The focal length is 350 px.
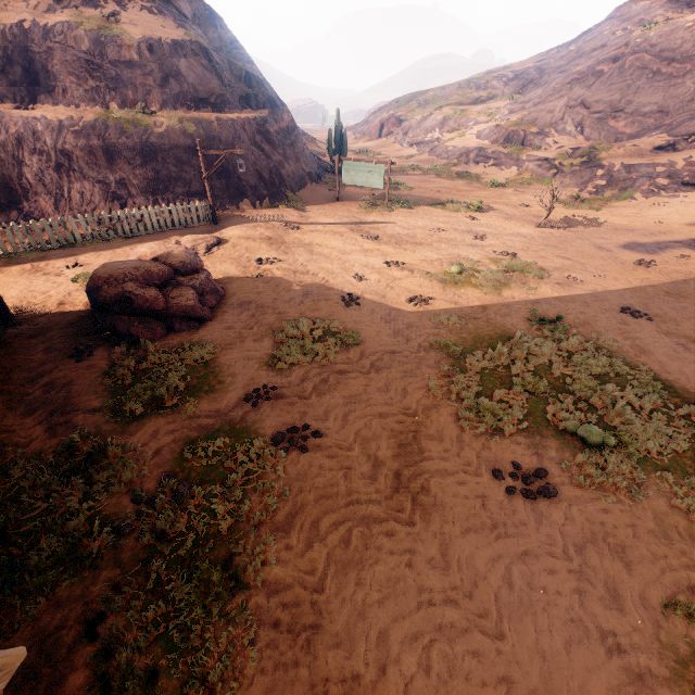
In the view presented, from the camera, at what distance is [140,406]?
6.11 metres

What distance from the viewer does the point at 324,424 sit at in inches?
233

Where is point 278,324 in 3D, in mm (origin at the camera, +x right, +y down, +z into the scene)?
(-1694, -574, 8539)

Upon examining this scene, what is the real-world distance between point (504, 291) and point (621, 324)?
119 inches

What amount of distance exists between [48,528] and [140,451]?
1.34 m

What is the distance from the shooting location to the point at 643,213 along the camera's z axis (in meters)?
17.3

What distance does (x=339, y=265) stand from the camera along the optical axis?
1172cm

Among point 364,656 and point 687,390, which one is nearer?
point 364,656

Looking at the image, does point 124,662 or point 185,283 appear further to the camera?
point 185,283

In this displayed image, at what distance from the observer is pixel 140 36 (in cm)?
1742

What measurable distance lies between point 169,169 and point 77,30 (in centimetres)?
889

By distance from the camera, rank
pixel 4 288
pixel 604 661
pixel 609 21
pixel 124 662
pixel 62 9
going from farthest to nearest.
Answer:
pixel 609 21, pixel 62 9, pixel 4 288, pixel 604 661, pixel 124 662

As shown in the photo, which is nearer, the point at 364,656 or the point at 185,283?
the point at 364,656

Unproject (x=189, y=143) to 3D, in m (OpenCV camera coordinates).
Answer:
(-7.12, -9.17, 15.66)

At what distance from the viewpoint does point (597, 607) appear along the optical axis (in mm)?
3963

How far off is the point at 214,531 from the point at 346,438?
2283mm

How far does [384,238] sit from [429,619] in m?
12.9

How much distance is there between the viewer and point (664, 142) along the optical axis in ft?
71.7

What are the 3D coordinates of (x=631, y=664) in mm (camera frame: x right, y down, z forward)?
(2905, 3238, 3555)

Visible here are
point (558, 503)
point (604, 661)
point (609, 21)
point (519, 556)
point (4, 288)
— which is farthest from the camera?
point (609, 21)

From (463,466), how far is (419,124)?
4651cm

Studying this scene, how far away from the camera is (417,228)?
1555cm

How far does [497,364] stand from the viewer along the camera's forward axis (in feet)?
24.7
